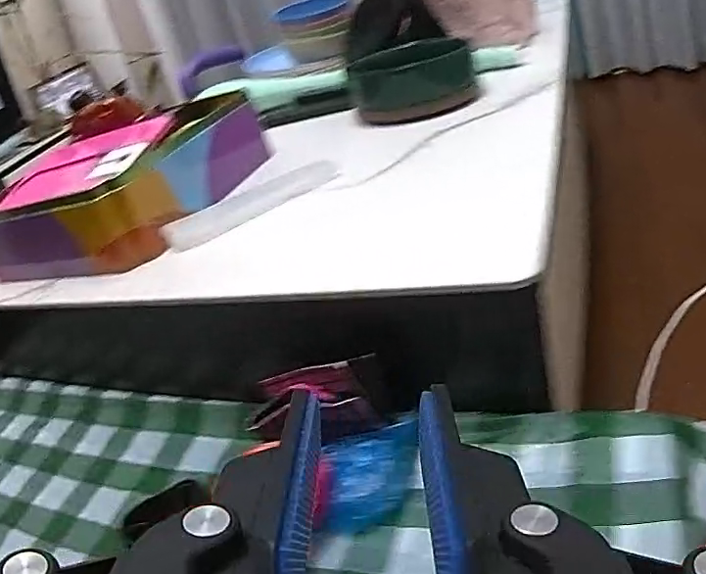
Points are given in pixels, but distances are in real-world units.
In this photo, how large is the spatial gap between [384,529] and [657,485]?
0.491ft

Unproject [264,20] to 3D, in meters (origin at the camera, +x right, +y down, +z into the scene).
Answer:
(-0.350, -1.040, 2.177)

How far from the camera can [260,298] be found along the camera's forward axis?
1.205 ft

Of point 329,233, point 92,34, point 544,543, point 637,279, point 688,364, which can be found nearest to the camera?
point 544,543

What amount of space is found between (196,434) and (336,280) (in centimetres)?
17.3

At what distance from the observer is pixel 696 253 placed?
0.94 metres

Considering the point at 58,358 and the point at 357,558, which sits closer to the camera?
the point at 357,558

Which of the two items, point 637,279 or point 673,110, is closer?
point 637,279

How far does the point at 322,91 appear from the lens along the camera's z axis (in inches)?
28.99

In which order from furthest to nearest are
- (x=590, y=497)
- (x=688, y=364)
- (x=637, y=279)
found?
(x=637, y=279)
(x=688, y=364)
(x=590, y=497)

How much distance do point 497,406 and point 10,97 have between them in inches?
70.96

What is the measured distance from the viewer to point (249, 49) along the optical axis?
225.7 cm

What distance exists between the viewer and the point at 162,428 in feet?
1.46

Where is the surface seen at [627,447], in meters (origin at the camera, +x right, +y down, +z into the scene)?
(0.153, 0.091, 0.304)

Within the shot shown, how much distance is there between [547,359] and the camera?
332mm

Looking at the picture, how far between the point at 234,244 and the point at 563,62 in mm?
462

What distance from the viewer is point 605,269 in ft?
3.23

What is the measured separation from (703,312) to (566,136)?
47.7 centimetres

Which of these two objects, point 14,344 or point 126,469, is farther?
point 14,344

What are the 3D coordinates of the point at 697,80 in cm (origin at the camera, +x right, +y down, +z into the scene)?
(114.0, -67.4, 167.2)

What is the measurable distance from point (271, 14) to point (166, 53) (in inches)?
17.57

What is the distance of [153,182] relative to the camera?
1.525 ft

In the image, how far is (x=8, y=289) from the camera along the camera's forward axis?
0.53 meters
